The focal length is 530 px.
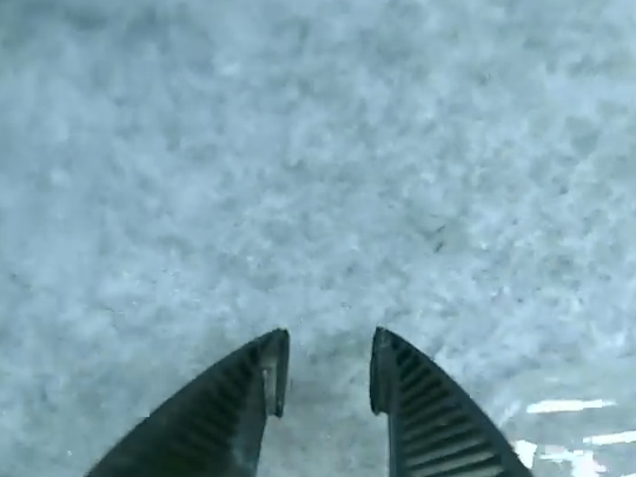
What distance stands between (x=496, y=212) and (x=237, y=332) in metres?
0.067

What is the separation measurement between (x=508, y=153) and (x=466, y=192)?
0.45 inches

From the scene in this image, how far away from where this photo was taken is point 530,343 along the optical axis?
127mm

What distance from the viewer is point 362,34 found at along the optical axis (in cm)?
10.3

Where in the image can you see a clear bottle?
(584, 448)

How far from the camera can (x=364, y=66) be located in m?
0.105

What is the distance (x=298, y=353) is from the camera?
0.131 m

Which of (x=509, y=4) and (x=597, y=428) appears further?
(x=597, y=428)

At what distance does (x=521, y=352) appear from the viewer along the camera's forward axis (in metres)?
0.128

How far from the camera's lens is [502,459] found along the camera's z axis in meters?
0.084

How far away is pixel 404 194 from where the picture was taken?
11.4cm

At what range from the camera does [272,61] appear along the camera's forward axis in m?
0.105

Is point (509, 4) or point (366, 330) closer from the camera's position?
point (509, 4)

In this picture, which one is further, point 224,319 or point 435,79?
point 224,319

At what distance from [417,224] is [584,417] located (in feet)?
0.230

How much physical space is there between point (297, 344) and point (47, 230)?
0.063 metres

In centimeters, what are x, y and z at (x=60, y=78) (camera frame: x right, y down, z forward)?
(-5.1, -3.2, 10.9)

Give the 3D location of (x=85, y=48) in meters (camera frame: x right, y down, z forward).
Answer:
(-0.045, -0.037, 0.106)
